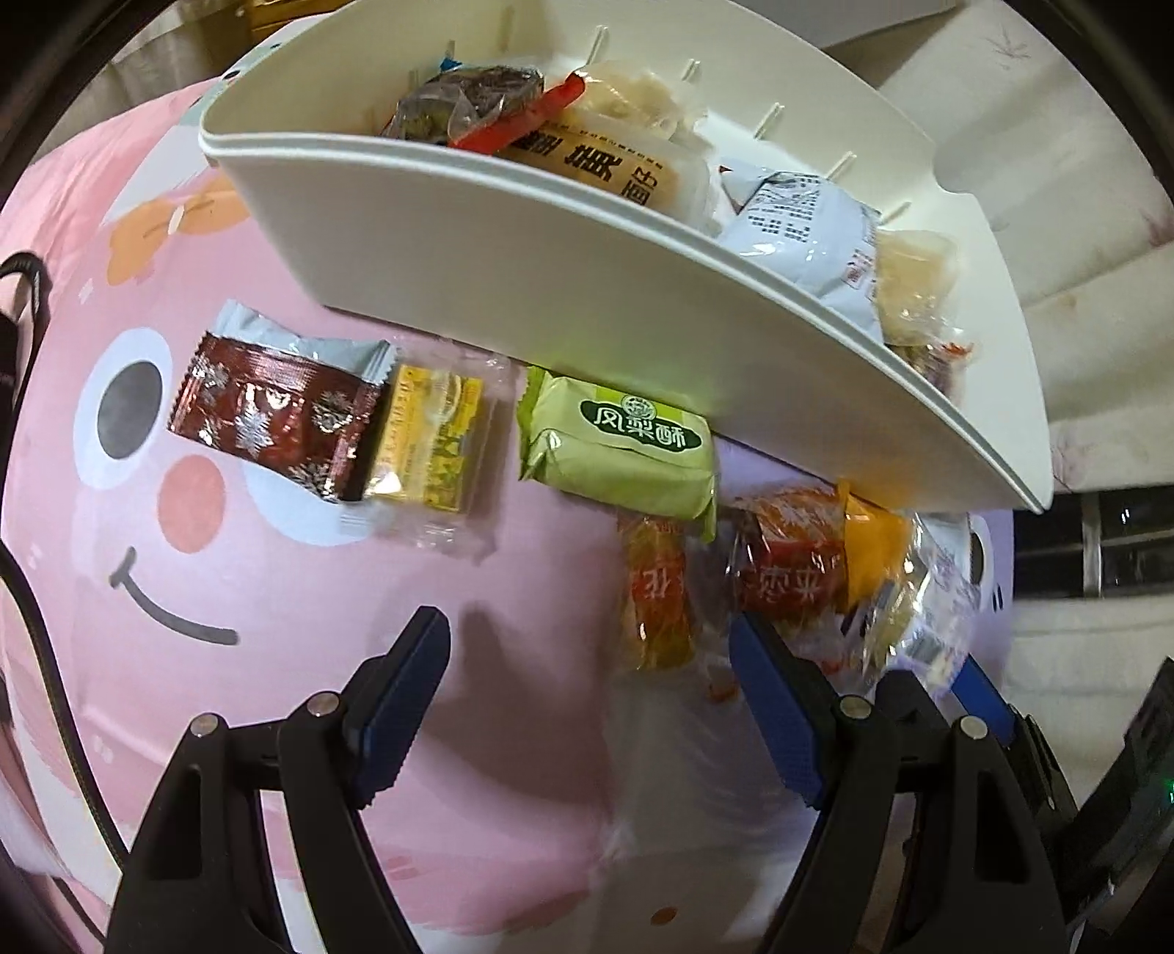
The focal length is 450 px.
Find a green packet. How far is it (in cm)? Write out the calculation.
Pixel: (605, 445)
Edges: (517, 416), (715, 481)
Size in the image = √((715 − 517)² + (481 − 416)²) = 208 px
Real size ≈ 6.1 cm
Distance = focal length × real size / size in the image = 450 × 6.1 / 208 = 13.2 cm
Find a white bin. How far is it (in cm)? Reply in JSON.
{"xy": [544, 269], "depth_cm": 8.9}
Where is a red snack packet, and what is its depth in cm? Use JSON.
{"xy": [295, 415], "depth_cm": 11.3}
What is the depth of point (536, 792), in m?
0.13
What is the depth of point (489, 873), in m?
0.12
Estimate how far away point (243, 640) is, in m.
0.11
